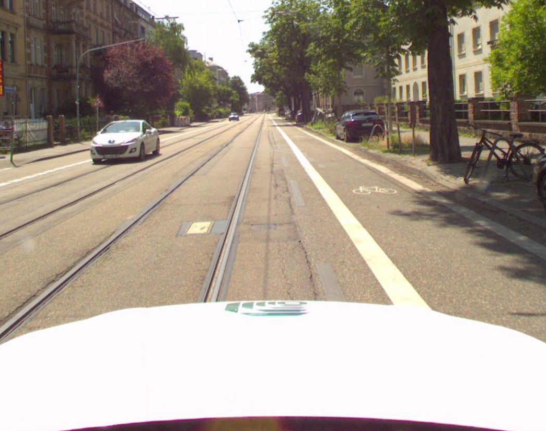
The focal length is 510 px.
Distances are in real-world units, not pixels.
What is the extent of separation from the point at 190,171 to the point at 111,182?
7.26ft

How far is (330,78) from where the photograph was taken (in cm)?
3087

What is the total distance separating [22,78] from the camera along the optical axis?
114 ft

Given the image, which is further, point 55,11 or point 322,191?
point 55,11

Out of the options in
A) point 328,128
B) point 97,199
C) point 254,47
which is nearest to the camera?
point 97,199

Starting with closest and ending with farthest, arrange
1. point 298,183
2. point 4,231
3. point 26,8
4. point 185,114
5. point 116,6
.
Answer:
point 4,231 → point 298,183 → point 26,8 → point 116,6 → point 185,114

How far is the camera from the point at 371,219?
676cm

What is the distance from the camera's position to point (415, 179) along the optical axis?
10336 millimetres

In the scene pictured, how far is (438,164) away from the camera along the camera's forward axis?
1146 cm

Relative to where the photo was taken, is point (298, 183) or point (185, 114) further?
point (185, 114)

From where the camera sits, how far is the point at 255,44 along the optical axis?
52.4 m

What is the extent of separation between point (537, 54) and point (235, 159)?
1263 cm

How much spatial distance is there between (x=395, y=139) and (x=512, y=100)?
13.6ft

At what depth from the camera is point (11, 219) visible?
24.2 ft

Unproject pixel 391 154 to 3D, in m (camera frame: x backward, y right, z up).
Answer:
(-14.35, 3.32, 1.76)

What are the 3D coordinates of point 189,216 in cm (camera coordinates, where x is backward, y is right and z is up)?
(-722, -118, 1)

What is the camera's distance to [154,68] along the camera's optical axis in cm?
4537

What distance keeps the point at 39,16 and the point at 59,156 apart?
2389cm

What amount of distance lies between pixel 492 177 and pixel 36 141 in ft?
73.2

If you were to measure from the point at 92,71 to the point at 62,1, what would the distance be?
21.6ft

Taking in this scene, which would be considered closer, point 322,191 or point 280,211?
point 280,211

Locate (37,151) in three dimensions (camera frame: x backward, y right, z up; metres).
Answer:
(-21.58, -10.26, 2.76)

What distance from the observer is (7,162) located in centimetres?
1778
